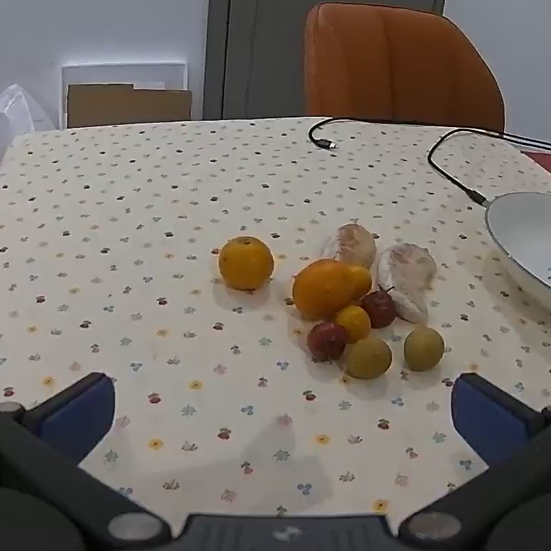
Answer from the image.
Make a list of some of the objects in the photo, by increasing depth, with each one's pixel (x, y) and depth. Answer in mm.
1. green round fruit: [369, 357], 302 mm
2. green round fruit: [424, 347], 312 mm
3. orange fruit: [354, 319], 326 mm
4. orange fruit: [323, 287], 332 mm
5. orange fruit: [246, 263], 357 mm
6. orange fruit: [361, 276], 364 mm
7. brown leather chair: [361, 61], 803 mm

